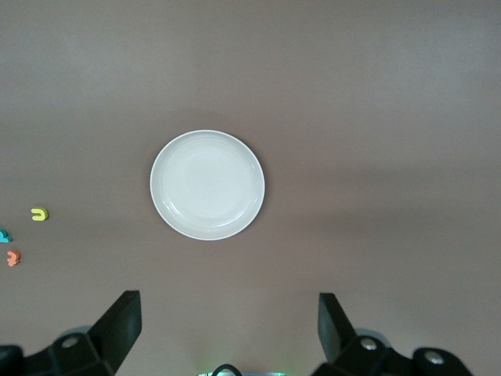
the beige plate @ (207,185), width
Somewhere near 8in.
